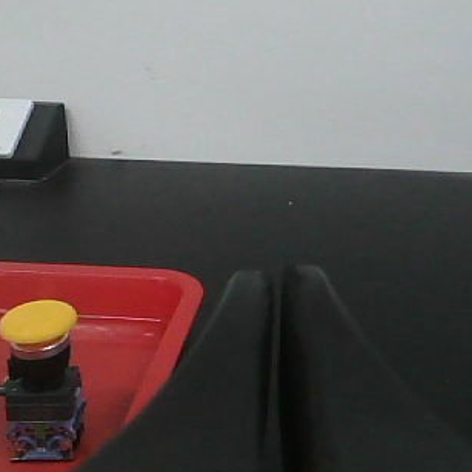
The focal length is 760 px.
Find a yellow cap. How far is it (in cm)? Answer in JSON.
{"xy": [36, 323], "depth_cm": 38.9}
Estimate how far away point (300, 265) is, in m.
0.634
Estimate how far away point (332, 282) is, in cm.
60.6
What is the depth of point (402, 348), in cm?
51.2
